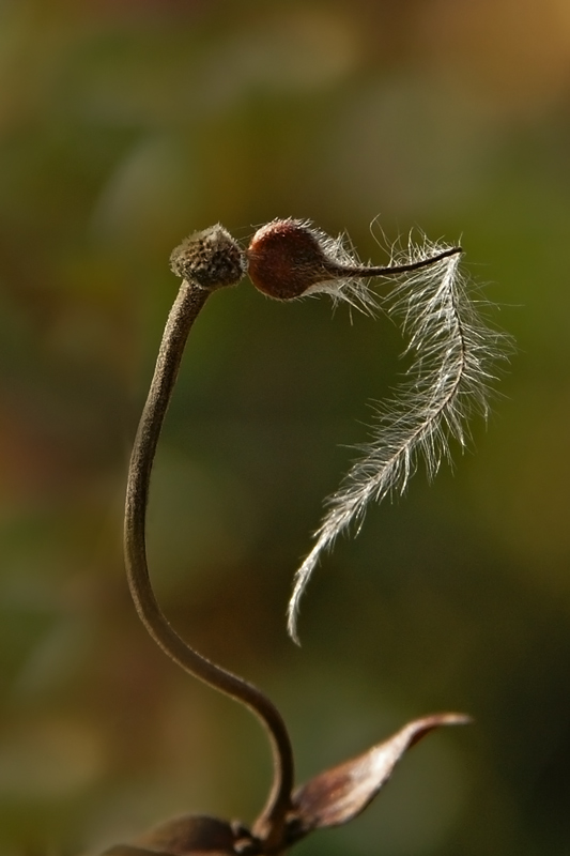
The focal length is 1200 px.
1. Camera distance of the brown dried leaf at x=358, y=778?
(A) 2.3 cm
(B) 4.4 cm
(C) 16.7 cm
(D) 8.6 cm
D
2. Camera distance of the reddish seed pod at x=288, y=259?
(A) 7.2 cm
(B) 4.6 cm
A
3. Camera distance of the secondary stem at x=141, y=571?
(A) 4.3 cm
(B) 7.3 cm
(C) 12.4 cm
B
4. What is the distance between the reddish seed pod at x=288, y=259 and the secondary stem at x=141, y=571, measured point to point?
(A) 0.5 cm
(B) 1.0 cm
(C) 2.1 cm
C
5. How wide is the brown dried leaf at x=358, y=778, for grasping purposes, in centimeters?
0.3 cm
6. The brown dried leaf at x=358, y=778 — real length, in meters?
0.015 m
